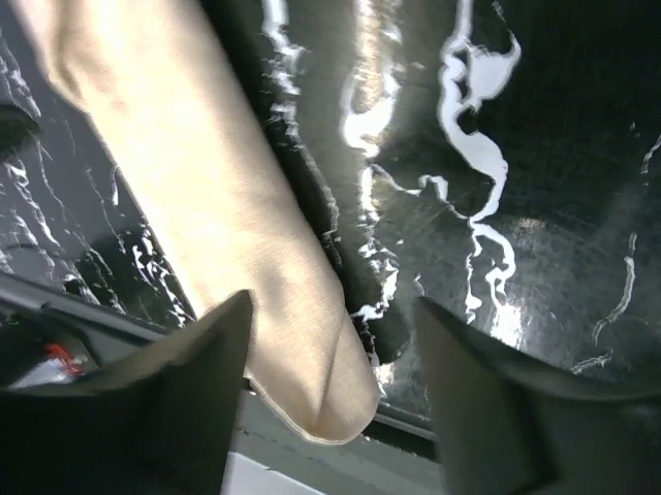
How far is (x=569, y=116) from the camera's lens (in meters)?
0.13

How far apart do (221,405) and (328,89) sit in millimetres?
120

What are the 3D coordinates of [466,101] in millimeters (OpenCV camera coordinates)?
(46, -52, 139)

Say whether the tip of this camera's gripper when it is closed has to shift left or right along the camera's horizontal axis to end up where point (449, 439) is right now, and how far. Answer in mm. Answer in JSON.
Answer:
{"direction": "right", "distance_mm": 32}

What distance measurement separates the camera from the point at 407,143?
6.18 inches

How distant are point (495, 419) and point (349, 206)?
0.407 feet

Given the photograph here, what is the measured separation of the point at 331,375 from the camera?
0.21 metres

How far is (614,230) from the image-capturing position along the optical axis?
14.1cm

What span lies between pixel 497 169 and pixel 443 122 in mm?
26

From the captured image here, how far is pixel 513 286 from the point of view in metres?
0.17

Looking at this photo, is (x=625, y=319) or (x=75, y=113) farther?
(x=75, y=113)

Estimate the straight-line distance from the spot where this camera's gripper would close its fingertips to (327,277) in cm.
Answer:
5.0

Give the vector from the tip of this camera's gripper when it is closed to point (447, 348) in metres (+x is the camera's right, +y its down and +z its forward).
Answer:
(0.032, 0.006, -0.043)

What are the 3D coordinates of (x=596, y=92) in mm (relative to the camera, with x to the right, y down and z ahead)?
(80, -49, 122)

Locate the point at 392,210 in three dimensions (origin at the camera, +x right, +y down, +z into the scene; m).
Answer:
(0.025, -0.018, 0.177)

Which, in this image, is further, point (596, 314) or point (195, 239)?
point (195, 239)

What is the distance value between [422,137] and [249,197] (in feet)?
0.25

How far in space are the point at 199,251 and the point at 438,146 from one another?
0.381ft

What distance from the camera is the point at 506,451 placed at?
0.231 ft

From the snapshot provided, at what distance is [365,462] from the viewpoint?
30.6 centimetres

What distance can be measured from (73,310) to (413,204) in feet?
1.29

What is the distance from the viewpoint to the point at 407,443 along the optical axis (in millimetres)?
278

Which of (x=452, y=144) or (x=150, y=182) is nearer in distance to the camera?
(x=452, y=144)

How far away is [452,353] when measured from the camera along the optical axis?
0.332ft

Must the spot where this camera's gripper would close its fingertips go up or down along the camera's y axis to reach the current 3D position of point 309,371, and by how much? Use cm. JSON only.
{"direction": "down", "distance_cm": 4.1}

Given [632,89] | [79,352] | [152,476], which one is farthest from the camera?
[79,352]

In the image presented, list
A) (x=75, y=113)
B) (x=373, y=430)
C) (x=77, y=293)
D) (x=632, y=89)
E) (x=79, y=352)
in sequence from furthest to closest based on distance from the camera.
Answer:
(x=79, y=352), (x=77, y=293), (x=373, y=430), (x=75, y=113), (x=632, y=89)
